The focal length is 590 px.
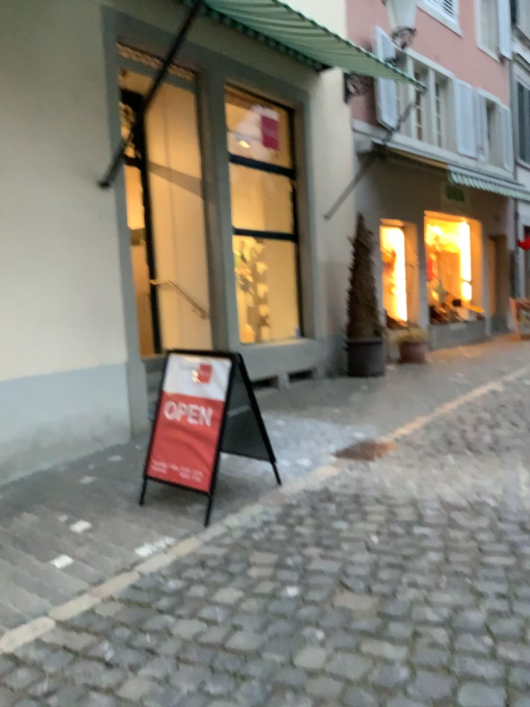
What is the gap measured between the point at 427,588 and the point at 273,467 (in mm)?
1861

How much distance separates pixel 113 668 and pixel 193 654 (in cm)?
30

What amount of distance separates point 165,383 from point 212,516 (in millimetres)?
912

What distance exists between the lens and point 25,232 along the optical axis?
4.63 m

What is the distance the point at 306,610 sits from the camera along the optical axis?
2.45 metres

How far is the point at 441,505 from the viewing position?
11.2ft

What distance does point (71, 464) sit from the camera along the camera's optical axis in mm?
4633

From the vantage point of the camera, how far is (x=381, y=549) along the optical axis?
9.64ft

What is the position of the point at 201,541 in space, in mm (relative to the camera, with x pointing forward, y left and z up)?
(3305, 349, -1095)

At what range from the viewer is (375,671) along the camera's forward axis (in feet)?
6.58

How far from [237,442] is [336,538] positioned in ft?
3.71

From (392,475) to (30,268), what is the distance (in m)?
3.18

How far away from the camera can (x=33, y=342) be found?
472 centimetres

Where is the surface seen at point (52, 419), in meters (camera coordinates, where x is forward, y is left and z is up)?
(4.78, 1.71, -0.60)

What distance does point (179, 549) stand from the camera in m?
3.22

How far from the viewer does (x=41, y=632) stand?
8.31 ft

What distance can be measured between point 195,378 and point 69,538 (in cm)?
120

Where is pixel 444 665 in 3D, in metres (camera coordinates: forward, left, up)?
(1.98, -0.61, -1.07)
